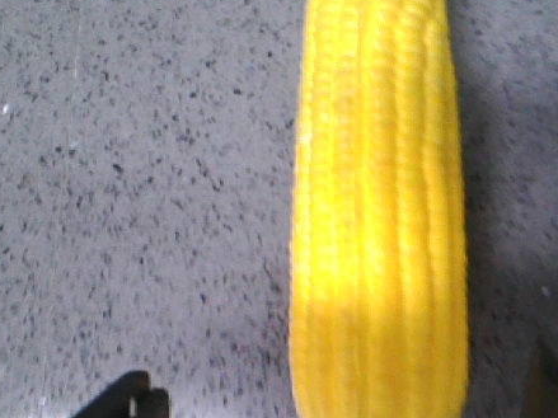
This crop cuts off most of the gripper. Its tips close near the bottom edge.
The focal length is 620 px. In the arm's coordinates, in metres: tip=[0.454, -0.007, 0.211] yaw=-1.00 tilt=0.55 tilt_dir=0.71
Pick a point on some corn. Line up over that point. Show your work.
Corn: pixel (378, 328)
Going straight down, the gripper lands at: (360, 397)
Error right in the image ≈ 0.005 m
Error up in the image ≈ 0.017 m
Image right, in the arm's axes = (cos(yaw), sin(yaw)) = (cos(-1.00), sin(-1.00)) = (0.540, -0.841)
Image up, in the arm's axes = (-sin(yaw), cos(yaw)) = (0.841, 0.540)
Move = error right · image right + error up · image up = 0.005 · (0.540, -0.841) + 0.017 · (0.841, 0.540) = (0.017, 0.005) m
Goal = tip + move = (0.454, -0.007) + (0.017, 0.005) = (0.471, -0.002) m
Distance to move = √(0.017² + 0.005²) = 0.018 m
Lined up before the move (within 0.02 m)? 0.018 < 0.02, so yes
